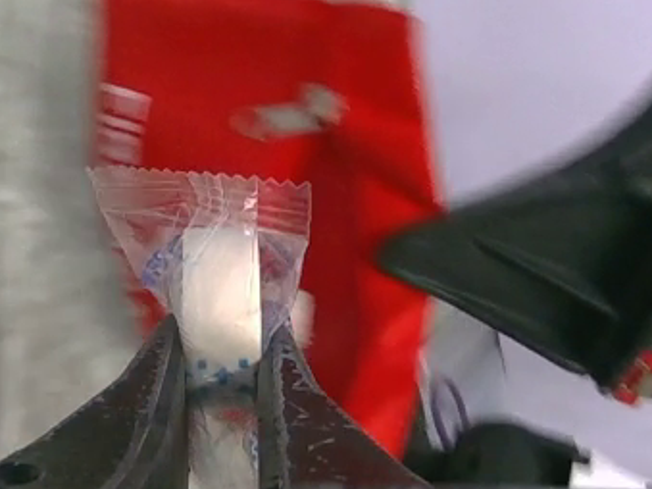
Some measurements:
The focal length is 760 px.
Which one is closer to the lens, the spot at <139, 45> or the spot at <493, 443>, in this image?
the spot at <139, 45>
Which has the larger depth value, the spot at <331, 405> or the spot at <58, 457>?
the spot at <331, 405>
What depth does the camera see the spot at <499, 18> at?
69.2 cm
